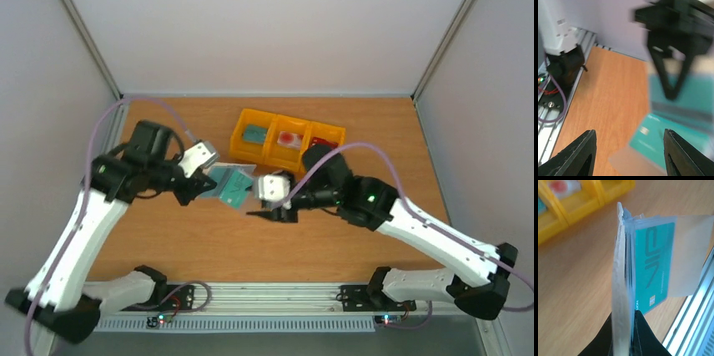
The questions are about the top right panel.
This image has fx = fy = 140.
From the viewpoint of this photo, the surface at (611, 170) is 37 centimetres away.
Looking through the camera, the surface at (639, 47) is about 71 centimetres away.
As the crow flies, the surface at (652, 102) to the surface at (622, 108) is 29 centimetres.
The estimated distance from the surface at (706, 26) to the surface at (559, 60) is 32 centimetres.
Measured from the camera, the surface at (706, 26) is 13 centimetres away.
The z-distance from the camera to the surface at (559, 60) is 35 centimetres.
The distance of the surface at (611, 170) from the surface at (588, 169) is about 33 centimetres.
